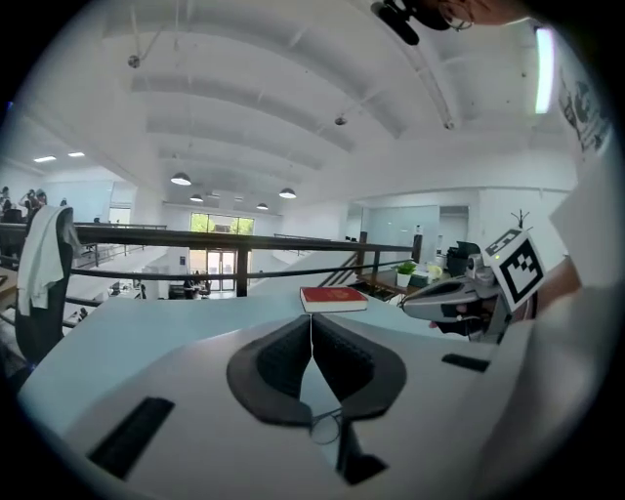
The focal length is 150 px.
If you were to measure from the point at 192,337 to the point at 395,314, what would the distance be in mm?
729

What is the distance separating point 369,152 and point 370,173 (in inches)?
25.79

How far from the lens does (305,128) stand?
3.096 meters

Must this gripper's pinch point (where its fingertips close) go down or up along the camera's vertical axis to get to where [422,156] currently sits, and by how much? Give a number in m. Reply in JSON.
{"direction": "up", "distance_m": 2.030}

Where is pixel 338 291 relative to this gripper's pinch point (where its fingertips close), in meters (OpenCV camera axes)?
(0.123, 0.165, 0.562)

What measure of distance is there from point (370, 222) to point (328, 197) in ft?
6.833

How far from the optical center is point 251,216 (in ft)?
20.113

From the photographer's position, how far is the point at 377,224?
5.517 meters

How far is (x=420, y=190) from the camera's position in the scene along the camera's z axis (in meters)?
2.681

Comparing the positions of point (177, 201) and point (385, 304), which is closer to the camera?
point (385, 304)

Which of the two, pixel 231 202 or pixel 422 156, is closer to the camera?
pixel 422 156

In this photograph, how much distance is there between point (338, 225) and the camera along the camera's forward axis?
4.937 meters

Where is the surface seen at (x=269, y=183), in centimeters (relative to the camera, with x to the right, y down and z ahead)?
(-183.8, -276.3, 608.6)

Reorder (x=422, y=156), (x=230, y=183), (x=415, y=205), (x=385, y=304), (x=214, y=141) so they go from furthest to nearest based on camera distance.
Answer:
(x=230, y=183) > (x=415, y=205) > (x=214, y=141) > (x=422, y=156) > (x=385, y=304)

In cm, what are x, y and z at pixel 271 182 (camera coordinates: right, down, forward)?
(-170.6, -280.1, 608.3)

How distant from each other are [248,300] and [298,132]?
14.142ft

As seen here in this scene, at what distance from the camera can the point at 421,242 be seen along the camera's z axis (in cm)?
261.4

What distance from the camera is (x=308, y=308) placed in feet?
1.774

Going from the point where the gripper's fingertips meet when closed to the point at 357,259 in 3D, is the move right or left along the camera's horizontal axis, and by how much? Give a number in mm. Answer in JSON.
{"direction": "right", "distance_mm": 1278}

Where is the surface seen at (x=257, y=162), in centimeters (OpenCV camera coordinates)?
(-190.8, -297.3, 469.2)

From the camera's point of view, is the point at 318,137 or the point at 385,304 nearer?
the point at 385,304

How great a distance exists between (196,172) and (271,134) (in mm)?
3495

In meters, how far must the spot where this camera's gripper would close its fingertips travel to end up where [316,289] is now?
0.588

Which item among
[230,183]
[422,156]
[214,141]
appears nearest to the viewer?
[422,156]

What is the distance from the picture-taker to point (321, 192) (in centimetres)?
521.0

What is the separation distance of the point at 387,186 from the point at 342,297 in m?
3.677

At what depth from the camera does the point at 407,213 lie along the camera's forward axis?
188.33 inches
